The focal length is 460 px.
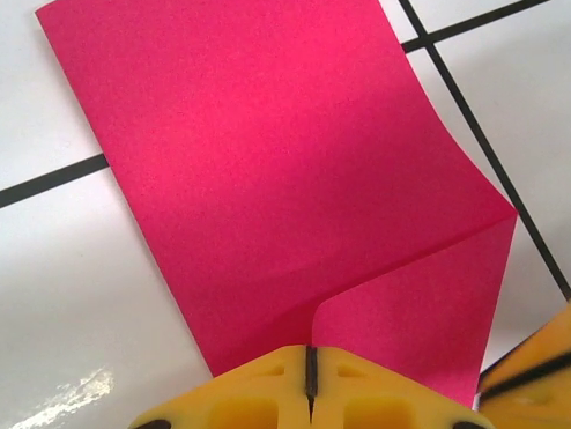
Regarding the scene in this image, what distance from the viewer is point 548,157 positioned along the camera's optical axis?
15.3 cm

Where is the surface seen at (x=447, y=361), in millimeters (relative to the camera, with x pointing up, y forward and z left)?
(-40, 124, -45)

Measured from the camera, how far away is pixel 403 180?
0.14 m

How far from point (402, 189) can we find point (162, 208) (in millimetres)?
69

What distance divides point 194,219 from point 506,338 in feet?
0.32

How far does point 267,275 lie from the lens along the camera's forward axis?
0.397 ft

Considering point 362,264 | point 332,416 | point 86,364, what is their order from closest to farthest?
1. point 332,416
2. point 86,364
3. point 362,264

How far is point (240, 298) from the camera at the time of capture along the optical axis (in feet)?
0.39

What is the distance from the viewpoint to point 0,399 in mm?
103

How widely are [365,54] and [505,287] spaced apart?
0.279ft

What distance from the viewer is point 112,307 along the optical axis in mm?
112

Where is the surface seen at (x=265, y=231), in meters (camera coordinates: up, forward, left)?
(-0.005, 0.123, 0.005)

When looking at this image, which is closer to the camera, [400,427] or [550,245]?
[400,427]

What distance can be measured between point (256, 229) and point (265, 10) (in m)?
0.07

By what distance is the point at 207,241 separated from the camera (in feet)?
0.39

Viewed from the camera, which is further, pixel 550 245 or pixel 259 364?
pixel 550 245

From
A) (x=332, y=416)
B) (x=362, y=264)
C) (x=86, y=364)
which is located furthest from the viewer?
(x=362, y=264)

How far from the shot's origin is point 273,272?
0.399 feet

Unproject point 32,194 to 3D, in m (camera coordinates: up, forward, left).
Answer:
(0.005, 0.113, 0.061)

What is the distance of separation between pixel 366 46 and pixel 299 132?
1.54 inches

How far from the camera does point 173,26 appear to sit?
13.0 cm

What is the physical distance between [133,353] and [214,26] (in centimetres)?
9.2

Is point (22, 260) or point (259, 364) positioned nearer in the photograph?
point (259, 364)
